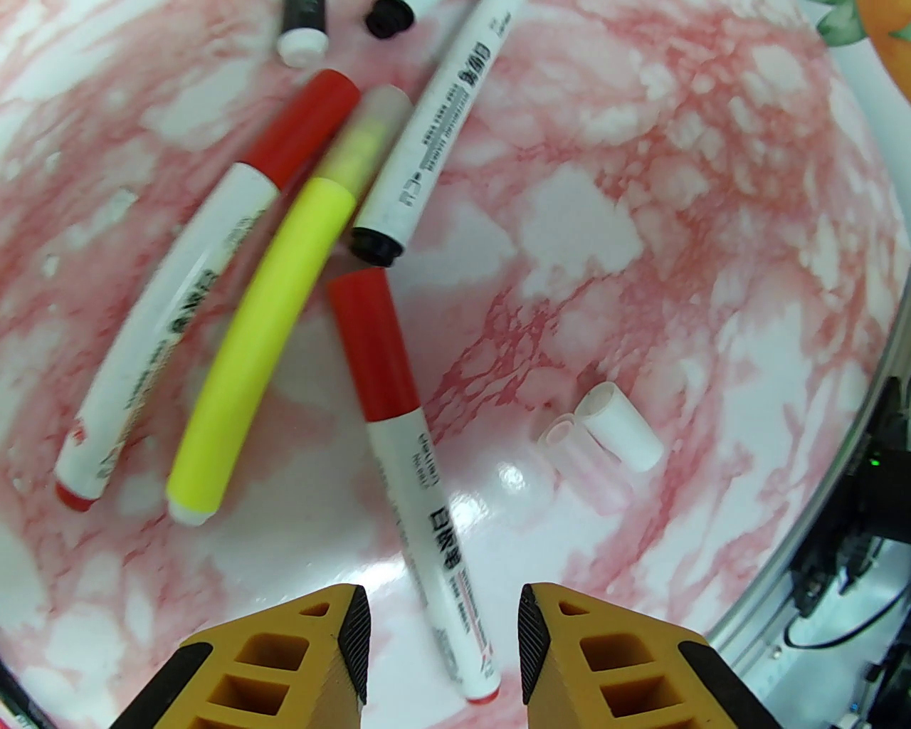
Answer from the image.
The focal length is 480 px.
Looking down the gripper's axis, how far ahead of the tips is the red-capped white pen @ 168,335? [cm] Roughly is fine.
4 centimetres
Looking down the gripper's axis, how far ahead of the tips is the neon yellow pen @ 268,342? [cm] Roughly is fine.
5 centimetres
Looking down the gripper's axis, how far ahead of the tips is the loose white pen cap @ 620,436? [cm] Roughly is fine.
5 centimetres
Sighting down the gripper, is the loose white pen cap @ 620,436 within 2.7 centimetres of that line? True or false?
false
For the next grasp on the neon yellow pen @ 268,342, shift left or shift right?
left
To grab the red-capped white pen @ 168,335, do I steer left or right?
left
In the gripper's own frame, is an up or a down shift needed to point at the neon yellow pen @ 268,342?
up
